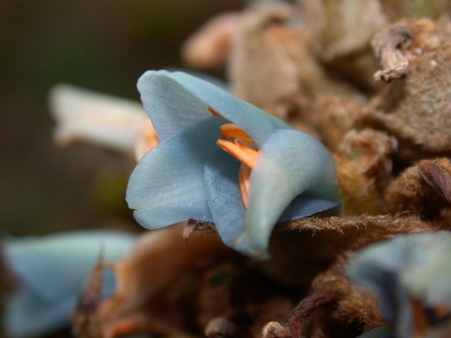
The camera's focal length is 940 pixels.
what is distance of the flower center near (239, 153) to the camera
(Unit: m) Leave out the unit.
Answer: 0.16
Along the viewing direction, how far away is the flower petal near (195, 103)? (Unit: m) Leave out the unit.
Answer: 0.17
